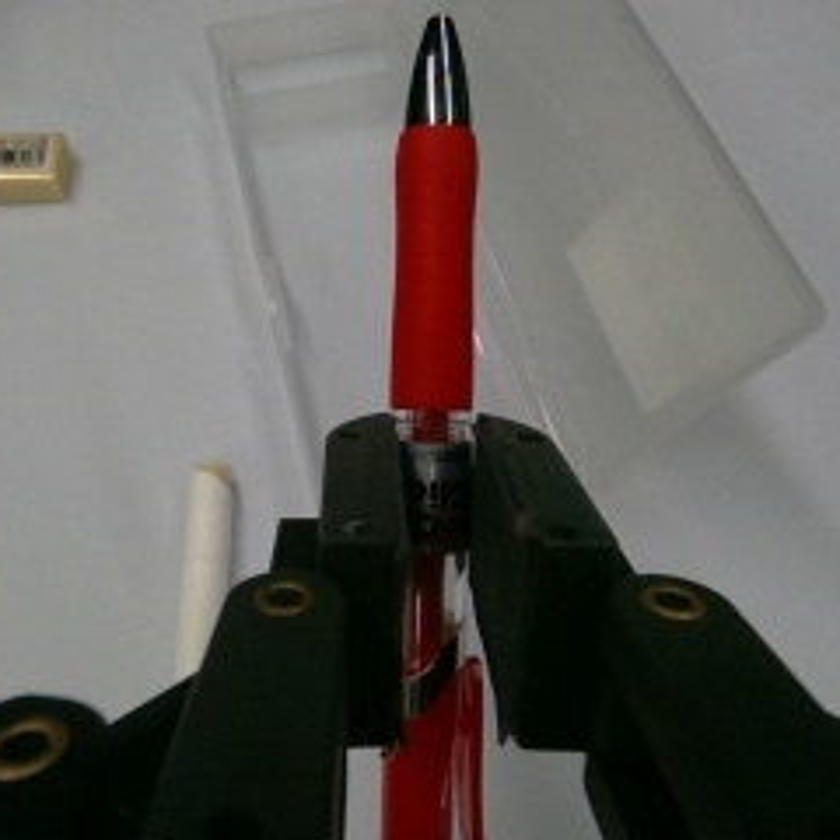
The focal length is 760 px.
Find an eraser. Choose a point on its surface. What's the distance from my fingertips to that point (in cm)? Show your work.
Where the fingertips would meet: pixel (415, 478), depth ≈ 11.2 cm
Eraser: pixel (19, 166), depth ≈ 25.8 cm
Ahead = object depth - fingertip depth = 25.8 - 11.2 = 14.6 cm
Right of the fingertips ≈ -12.4 cm
Down from the fingertips ≈ -9.6 cm
Total distance = √(ahead² + right² + down²) = √(14.6² + (-12.4)² + (-9.6)²) = 21.4 cm
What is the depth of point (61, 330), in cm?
24.2
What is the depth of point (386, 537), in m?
0.074
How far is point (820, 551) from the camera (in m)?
0.206
